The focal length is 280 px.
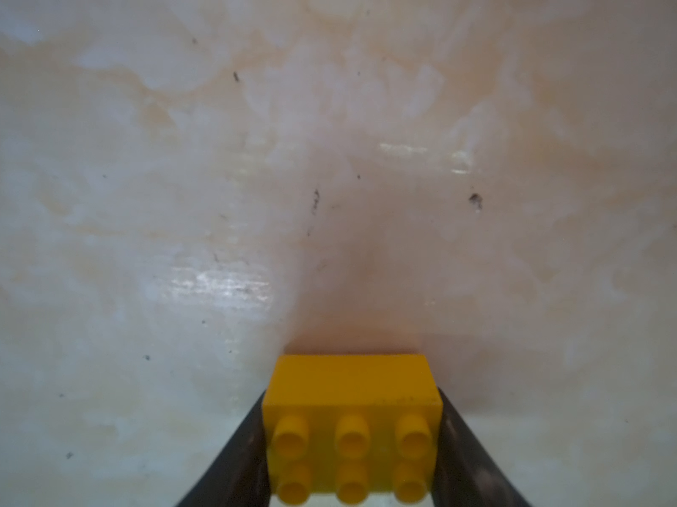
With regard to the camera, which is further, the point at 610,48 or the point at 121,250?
the point at 121,250

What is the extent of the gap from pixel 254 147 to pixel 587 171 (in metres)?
0.092

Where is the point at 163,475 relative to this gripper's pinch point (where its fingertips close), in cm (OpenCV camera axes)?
(-6.9, 3.3, 1.9)

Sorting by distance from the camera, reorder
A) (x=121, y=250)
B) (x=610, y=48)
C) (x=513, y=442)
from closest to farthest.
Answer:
(x=610, y=48), (x=121, y=250), (x=513, y=442)

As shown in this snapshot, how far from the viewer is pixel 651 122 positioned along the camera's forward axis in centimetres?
7.1

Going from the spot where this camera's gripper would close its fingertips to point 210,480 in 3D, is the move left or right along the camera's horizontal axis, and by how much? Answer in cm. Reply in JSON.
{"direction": "left", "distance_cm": 2.9}

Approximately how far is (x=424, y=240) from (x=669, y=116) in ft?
0.232

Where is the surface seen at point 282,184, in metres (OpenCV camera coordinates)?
(-0.015, -0.018, 0.079)

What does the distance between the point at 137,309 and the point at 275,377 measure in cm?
4.9

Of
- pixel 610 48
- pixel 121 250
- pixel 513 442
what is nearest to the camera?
pixel 610 48

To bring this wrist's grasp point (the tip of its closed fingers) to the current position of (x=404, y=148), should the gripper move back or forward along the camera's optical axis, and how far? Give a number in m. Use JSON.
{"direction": "back", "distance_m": 0.021}

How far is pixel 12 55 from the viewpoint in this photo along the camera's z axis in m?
0.071

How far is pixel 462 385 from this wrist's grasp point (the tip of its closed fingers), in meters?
0.041

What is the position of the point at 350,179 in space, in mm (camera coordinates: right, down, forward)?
(4, -19, 78)

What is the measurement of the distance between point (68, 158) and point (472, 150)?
0.109m

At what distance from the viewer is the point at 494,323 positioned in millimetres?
91

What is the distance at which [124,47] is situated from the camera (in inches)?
2.75

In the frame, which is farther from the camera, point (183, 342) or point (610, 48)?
point (183, 342)

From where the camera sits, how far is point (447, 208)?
0.263ft

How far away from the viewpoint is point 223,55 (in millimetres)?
70

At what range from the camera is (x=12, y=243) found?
0.087 meters

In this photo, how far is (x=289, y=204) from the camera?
81 millimetres

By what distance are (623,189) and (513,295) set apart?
0.041 m

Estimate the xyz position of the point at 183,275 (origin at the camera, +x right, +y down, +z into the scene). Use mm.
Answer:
(-47, 6, 89)

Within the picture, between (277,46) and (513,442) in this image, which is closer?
(277,46)

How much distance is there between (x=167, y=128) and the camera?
7.6 cm

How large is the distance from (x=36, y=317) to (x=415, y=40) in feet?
0.444
